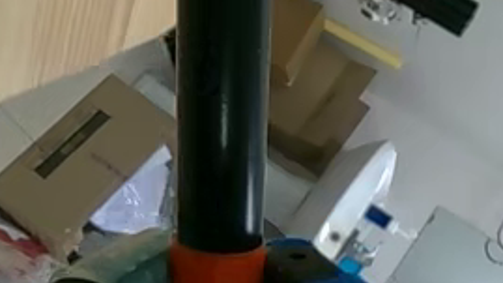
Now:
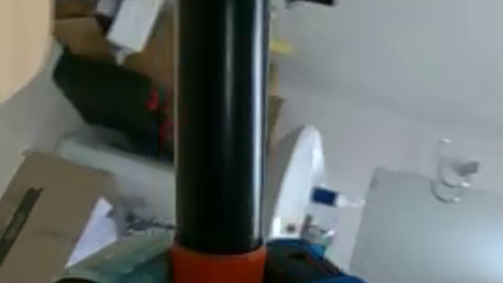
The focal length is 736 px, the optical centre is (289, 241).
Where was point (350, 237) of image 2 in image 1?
[390, 264]
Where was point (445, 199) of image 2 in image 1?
[495, 260]
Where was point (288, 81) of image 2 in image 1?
[384, 93]
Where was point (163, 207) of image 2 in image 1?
hidden
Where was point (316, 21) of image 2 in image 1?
[434, 44]
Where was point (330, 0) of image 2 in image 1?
[457, 29]
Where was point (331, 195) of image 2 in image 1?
[386, 218]
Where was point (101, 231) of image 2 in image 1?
[155, 179]
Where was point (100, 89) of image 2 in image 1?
hidden
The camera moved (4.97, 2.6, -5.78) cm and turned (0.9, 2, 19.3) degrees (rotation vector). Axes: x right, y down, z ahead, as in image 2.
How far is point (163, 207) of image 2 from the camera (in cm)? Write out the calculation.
Match in image 1: hidden, so can't triangulate
Depth by eye ≈ 224.5 cm
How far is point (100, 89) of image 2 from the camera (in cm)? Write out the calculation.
Match in image 1: hidden, so can't triangulate
Depth by eye ≈ 211.6 cm
